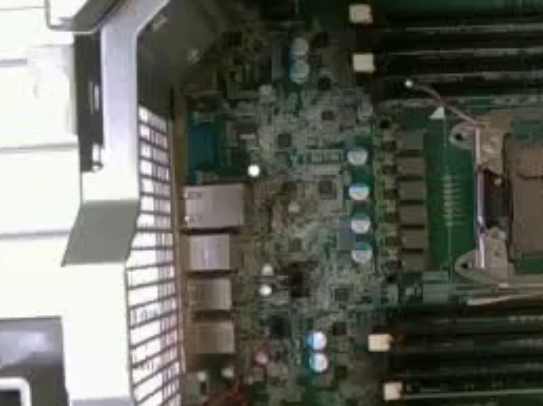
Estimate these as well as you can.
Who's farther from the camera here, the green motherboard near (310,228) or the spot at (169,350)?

the green motherboard near (310,228)

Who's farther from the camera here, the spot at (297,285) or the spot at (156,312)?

the spot at (297,285)

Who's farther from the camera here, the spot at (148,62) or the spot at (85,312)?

the spot at (148,62)

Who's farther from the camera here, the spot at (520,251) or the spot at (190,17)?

the spot at (520,251)

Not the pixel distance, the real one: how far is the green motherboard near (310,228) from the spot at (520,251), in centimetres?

9.1 cm

